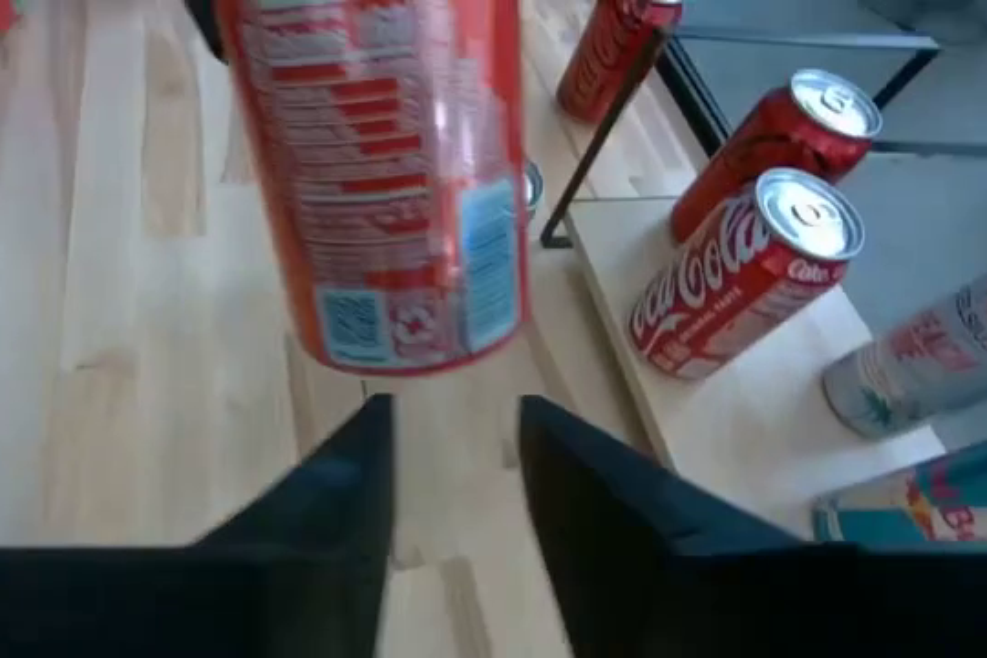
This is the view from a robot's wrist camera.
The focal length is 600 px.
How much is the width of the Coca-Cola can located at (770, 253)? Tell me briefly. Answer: It's about 6.2 centimeters across.
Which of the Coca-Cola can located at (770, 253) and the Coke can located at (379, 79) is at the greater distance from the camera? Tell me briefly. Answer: I think the Coca-Cola can.
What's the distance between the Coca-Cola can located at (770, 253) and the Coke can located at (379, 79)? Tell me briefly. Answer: Best guess: 23.3 centimeters.
